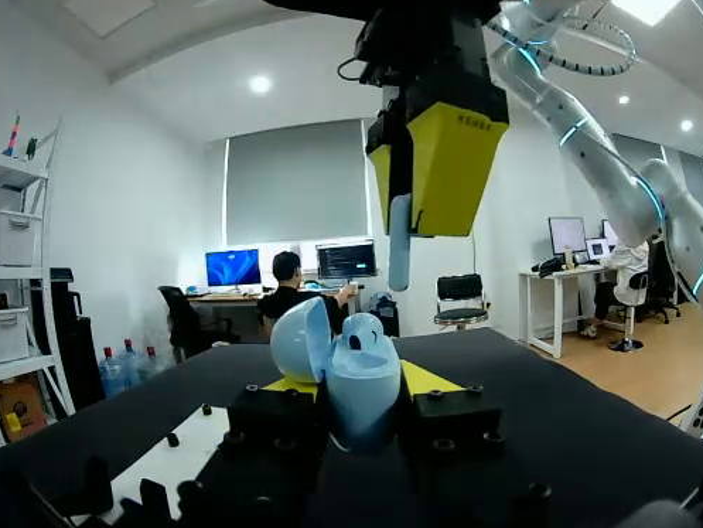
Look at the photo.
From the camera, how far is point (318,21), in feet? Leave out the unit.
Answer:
4.7
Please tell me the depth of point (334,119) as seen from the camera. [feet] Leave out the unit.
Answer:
9.6
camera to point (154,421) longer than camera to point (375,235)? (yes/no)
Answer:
No.
